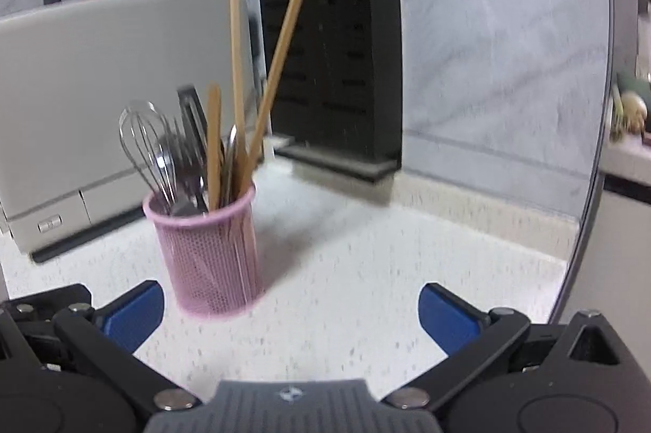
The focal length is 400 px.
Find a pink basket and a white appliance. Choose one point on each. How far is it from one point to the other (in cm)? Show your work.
Pink basket: pixel (208, 250), depth: about 28.6 cm
White appliance: pixel (53, 76), depth: about 35.6 cm
Offset across the image: about 25.5 cm
Depth offset = 35.6 - 28.6 = 7.0 cm
Total distance = sqrt(offset across the image^2 + depth offset^2) = sqrt(25.5^2 + 7.0^2) = 26.4 cm
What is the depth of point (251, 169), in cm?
31.8
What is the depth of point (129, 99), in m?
0.43
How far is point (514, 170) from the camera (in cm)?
35.0
